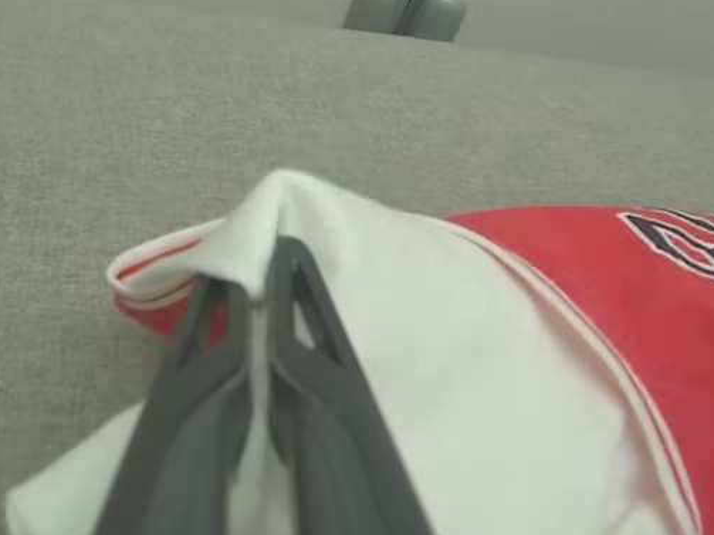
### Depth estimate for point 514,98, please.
Depth: 33.0 centimeters.

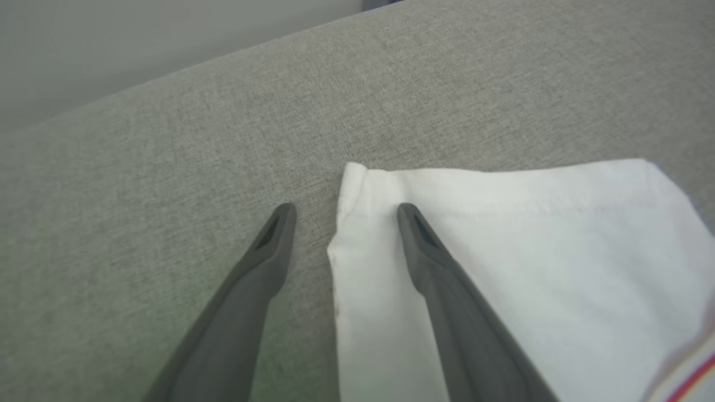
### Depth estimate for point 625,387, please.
Depth: 7.8 centimeters.

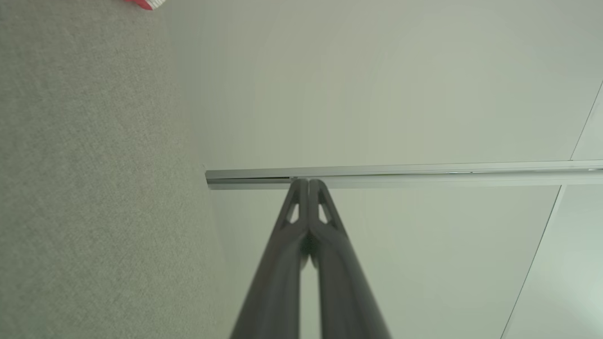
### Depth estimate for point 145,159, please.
Depth: 25.8 centimeters.

